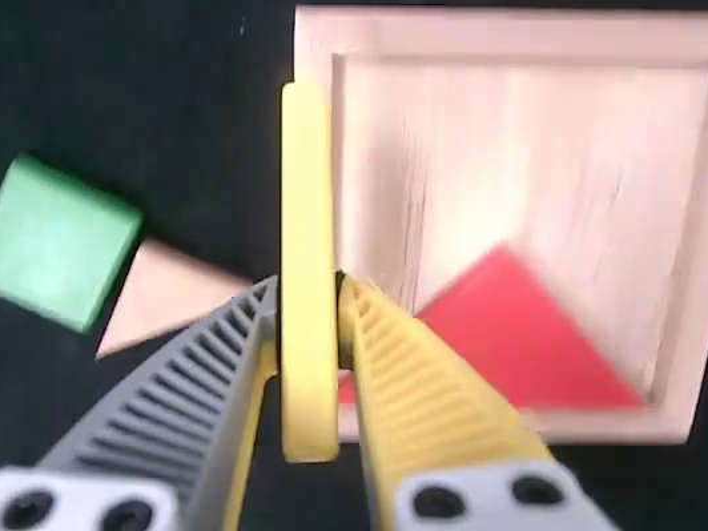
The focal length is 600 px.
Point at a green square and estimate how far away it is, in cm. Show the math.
Pixel: (52, 241)
Edges: (29, 308), (84, 182)
Size in the image = sqrt((84 - 29)^2 + (308 - 182)^2) = 137 px
Actual size: about 3.8 cm
Depth = focal length * actual size / size in the image = 600 * 3.8 / 137 = 16.6 cm
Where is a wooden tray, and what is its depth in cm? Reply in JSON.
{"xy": [511, 25], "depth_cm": 14.7}
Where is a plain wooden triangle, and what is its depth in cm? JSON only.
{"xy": [167, 304], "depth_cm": 16.8}
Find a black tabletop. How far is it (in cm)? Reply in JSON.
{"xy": [113, 25], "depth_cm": 14.9}
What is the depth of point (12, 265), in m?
0.160
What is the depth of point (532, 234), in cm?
16.5
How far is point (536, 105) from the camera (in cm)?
15.5
